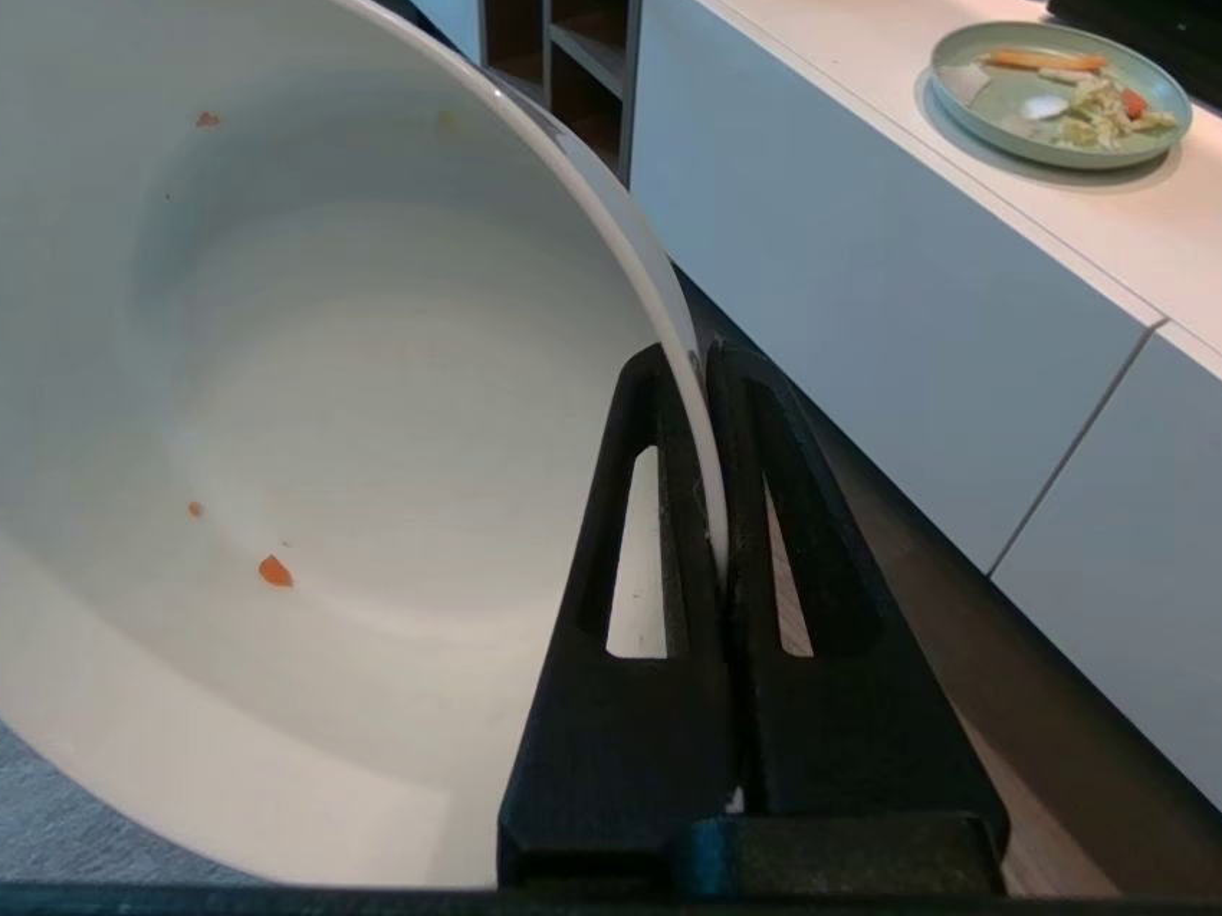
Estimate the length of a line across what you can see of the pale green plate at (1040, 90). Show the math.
Actual size ≈ 19.5 cm
Opposite edges: (932, 60), (1185, 132)
Size in the image = √((1185 − 932)² + (132 − 60)²) = 263 px
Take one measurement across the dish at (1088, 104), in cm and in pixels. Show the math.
Actual size ≈ 19.6 cm
Opposite edges: (931, 61), (1186, 131)
Size in the image = √((1186 − 931)² + (131 − 61)²) = 264 px
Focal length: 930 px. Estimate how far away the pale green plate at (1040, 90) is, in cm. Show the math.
Depth = focal length × actual size / size in the image = 930 × 19.5 / 263 = 69.0 cm
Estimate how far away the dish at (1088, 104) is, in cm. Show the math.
Depth = focal length × actual size / size in the image = 930 × 19.6 / 264 = 69.0 cm
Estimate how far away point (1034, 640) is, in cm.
87.4
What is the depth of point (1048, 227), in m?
0.635
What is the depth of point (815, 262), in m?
0.826
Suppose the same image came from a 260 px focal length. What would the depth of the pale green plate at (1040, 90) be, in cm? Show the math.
Depth = focal length × actual size / size in the image = 260 × 19.5 / 263 = 19.3 cm
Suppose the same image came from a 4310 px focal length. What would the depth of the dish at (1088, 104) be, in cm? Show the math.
Depth = focal length × actual size / size in the image = 4310 × 19.6 / 264 = 320.0 cm
